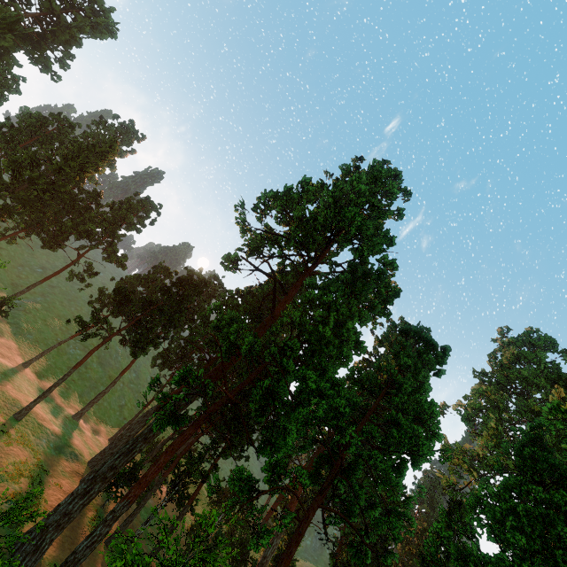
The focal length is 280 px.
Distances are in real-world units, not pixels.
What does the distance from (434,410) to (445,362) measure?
690 centimetres

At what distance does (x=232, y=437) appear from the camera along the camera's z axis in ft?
105

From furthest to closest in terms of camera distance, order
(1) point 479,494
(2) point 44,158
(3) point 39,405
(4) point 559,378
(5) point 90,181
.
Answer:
(5) point 90,181, (2) point 44,158, (4) point 559,378, (3) point 39,405, (1) point 479,494

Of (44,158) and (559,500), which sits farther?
(44,158)

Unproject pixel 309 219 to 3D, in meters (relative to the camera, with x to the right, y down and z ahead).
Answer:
(2.57, -6.32, 27.91)

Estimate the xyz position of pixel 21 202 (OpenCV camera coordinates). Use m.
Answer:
(-41.18, -12.75, 44.59)

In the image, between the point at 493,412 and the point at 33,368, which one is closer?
the point at 33,368

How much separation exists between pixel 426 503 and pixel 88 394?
260 feet

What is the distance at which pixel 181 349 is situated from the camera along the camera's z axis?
49.7m

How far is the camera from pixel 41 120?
5003cm

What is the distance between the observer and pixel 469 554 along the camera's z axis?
512 inches

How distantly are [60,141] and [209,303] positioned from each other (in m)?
39.5

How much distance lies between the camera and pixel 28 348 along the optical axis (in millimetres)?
44406

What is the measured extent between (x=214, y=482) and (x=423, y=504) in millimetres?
70678

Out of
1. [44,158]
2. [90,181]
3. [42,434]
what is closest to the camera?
[42,434]

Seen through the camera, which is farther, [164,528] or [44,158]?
[44,158]

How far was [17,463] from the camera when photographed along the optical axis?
23531 mm

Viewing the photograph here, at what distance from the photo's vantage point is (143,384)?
6856 cm

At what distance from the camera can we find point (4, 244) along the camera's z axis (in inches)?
2496

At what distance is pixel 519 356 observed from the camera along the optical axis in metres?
48.3

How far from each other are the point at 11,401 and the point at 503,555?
4087 centimetres

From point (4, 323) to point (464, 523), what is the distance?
223ft

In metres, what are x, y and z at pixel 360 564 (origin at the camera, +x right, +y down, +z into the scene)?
(4.52, 16.57, 16.70)
